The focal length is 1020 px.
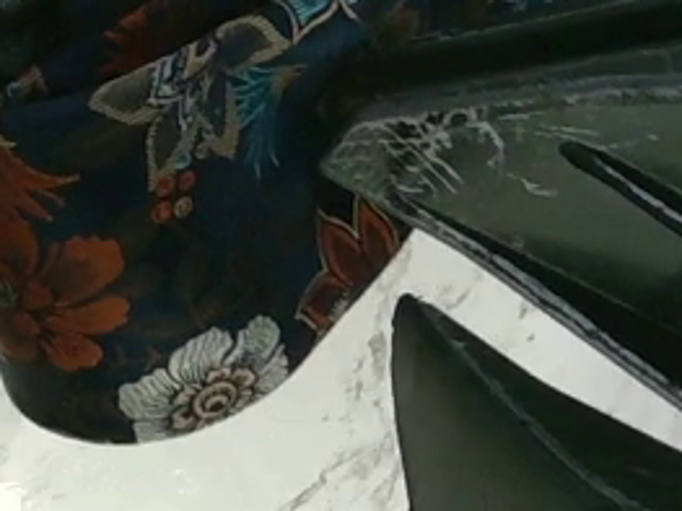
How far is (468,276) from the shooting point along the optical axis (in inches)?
10.89

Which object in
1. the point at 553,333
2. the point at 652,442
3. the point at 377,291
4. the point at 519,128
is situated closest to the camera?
the point at 652,442

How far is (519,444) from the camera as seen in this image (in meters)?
0.10

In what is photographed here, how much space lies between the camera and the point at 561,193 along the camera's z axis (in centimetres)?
16.3

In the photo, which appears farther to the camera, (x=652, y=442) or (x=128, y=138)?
(x=128, y=138)

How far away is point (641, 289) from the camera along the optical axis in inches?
6.92

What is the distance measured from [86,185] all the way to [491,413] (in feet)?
0.19

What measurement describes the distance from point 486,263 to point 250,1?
5.8cm

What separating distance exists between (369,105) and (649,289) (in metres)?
0.06

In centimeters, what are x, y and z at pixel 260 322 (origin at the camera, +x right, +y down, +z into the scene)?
(-1.2, 1.0, 15.1)

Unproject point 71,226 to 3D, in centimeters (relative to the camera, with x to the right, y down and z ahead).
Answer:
(-3.6, -0.4, 13.2)

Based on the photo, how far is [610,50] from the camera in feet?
0.55

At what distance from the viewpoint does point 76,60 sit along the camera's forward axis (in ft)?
0.46

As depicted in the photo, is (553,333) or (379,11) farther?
(553,333)

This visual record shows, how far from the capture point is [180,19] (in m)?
0.16

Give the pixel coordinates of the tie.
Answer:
(193, 97)

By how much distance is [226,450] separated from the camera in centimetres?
24.7
